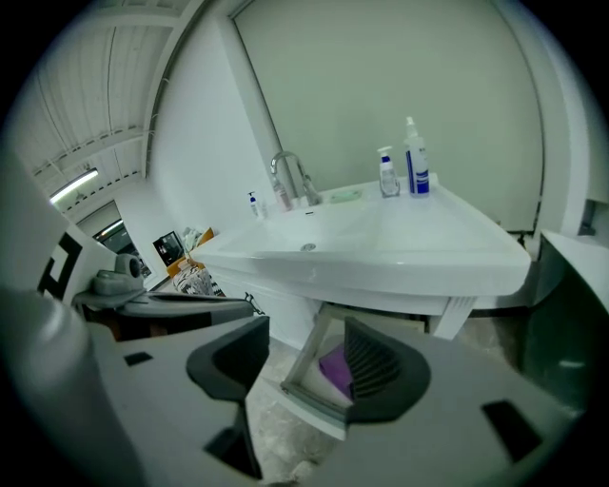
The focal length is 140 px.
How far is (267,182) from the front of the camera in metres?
0.77

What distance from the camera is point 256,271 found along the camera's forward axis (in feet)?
1.00

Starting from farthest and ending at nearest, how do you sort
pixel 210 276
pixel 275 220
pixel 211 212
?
pixel 211 212 → pixel 210 276 → pixel 275 220

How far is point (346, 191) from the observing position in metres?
0.54

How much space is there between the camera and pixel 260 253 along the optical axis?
0.946 ft

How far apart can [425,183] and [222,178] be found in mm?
1201

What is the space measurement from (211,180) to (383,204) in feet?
4.12

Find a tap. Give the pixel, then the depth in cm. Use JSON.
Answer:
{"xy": [310, 192], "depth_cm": 59.4}

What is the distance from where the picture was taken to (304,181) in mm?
576

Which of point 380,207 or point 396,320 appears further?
point 380,207

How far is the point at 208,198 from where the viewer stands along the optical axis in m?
1.16

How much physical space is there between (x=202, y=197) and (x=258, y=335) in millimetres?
1612

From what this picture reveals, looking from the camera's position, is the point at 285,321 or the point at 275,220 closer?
the point at 285,321

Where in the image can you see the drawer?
[315,408]

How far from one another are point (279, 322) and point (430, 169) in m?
0.98

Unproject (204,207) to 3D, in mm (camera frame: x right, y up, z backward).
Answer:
(-1067, 394, -1297)

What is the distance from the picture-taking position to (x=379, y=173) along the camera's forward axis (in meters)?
0.64

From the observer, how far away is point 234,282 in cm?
54.7

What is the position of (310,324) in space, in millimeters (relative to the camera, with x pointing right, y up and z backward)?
(13, -242, -406)
